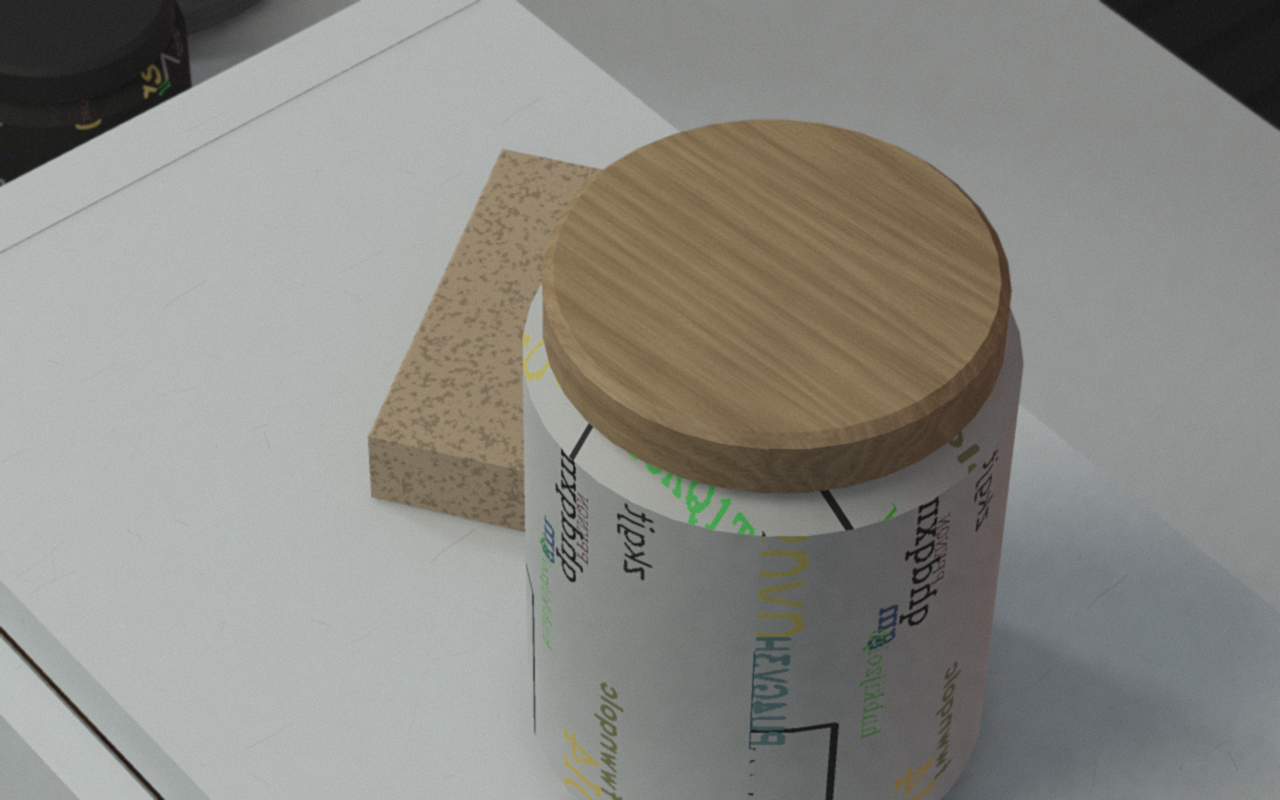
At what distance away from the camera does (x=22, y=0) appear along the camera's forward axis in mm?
1208

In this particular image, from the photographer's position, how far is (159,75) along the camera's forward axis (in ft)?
3.98

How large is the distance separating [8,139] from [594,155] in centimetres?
38.3

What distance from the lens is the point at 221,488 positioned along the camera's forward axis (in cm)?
79.8

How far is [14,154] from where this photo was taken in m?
1.21

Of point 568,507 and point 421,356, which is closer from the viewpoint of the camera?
point 568,507

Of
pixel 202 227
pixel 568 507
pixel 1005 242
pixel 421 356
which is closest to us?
pixel 568 507

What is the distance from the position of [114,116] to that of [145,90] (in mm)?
13

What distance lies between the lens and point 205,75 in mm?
1385

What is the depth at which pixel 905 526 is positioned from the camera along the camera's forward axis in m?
0.66

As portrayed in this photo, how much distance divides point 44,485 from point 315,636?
7.1cm

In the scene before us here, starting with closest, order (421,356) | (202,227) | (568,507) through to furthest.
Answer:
(568,507) < (421,356) < (202,227)

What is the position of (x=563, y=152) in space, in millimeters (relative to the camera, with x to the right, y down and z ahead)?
(-17, -56, 870)

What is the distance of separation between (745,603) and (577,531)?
34 millimetres

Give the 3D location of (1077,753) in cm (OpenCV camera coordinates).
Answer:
(8.6, 6.9, 75.2)

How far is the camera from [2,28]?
3.933ft

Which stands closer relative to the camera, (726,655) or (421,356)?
(726,655)

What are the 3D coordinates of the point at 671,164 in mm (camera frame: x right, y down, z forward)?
(6, -42, 691)

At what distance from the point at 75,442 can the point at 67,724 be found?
0.06 meters

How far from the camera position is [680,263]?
2.208 feet

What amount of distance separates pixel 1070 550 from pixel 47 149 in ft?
1.67

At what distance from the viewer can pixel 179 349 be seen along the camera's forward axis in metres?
0.83
